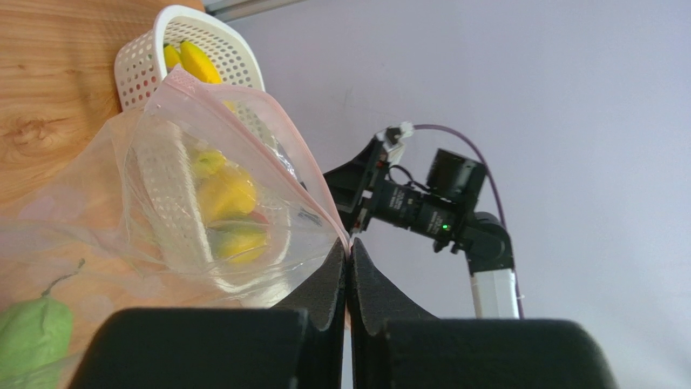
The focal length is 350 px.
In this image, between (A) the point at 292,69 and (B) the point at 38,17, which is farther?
(A) the point at 292,69

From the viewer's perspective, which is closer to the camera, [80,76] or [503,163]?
[80,76]

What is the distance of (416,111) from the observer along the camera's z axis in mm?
652

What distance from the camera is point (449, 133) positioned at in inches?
25.71

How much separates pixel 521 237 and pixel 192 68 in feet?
2.113

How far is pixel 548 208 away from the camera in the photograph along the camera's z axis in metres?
0.664

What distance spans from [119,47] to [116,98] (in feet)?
0.210

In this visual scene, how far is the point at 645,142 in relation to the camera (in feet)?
1.968

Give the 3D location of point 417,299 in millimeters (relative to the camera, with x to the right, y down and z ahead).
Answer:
(150, 228, 789)

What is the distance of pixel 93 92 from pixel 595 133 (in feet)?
2.438

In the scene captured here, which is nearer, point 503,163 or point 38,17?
point 38,17

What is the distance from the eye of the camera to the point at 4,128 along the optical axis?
0.941 ft

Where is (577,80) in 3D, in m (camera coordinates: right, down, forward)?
(0.385, -0.198, 0.586)

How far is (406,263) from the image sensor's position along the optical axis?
765 mm

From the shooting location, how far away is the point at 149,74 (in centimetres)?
36.0

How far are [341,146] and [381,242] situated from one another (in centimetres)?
22.5

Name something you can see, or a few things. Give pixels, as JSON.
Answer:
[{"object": "pinkish zip strip", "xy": [258, 141]}]

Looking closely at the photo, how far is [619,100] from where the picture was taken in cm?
58.5
